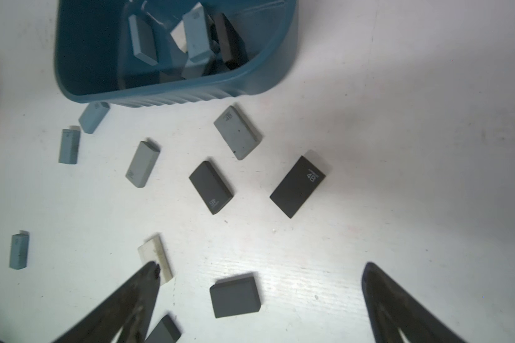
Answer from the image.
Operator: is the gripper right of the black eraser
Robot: Yes
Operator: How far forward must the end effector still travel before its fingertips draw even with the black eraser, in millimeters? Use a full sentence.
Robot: In the pointing direction, the distance still to close between the jaws and the black eraser is 54 mm.
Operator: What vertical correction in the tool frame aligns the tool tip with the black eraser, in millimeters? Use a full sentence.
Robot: On the wrist cam picture, the black eraser is away from where the fingers aim, vertically, by 103 mm down.
